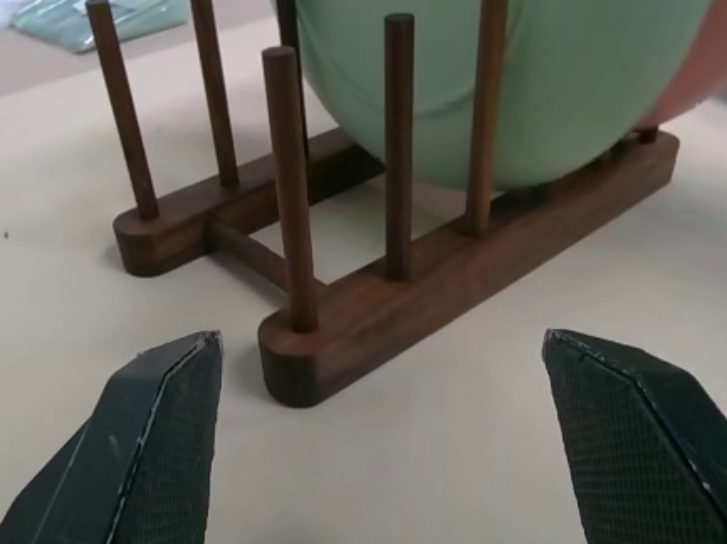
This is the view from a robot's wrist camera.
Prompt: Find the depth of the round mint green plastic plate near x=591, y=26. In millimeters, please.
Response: Looks like 181 mm.

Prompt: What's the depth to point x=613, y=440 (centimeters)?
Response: About 8.2 cm.

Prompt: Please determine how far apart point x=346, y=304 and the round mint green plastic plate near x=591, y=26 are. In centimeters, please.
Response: Estimated: 10.0 cm.

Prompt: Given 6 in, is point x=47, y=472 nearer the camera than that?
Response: yes

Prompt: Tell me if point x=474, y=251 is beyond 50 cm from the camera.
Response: no

